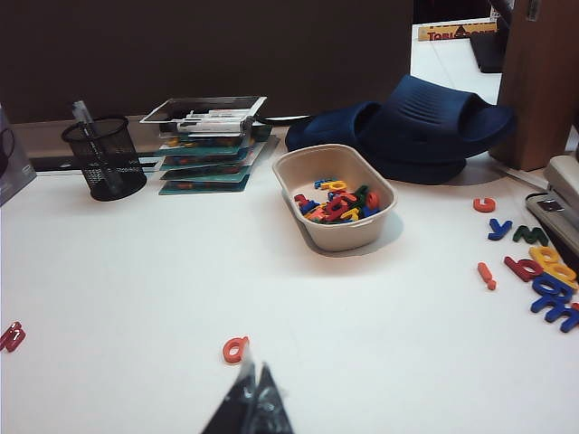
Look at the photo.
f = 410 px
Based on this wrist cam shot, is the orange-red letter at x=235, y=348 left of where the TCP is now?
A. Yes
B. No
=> A
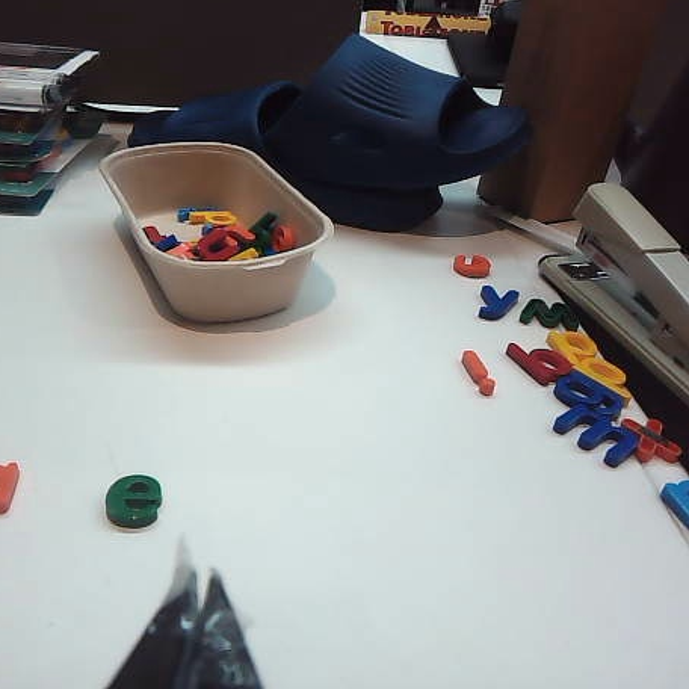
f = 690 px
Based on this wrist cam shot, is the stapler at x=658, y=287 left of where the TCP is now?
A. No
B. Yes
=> A
